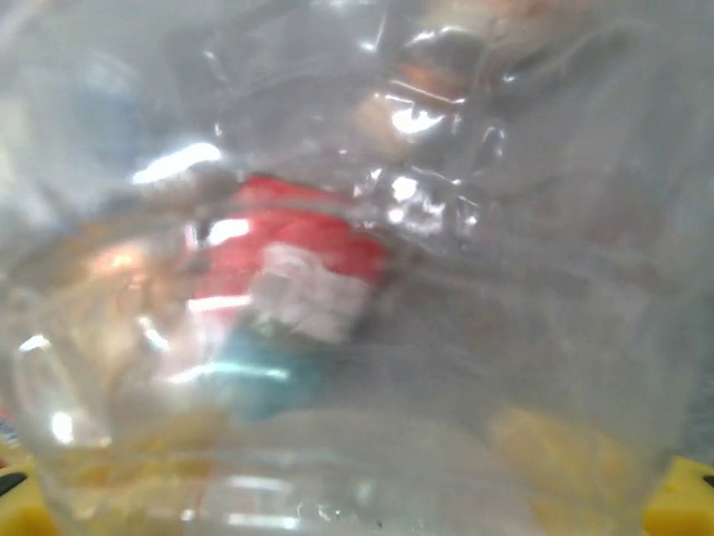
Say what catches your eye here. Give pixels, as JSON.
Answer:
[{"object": "clear bottle", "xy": [357, 334]}]

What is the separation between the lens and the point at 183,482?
70 mm

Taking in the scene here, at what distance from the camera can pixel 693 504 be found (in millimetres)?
57

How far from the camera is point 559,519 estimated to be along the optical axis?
2.48 inches

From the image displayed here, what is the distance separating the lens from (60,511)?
0.059 m
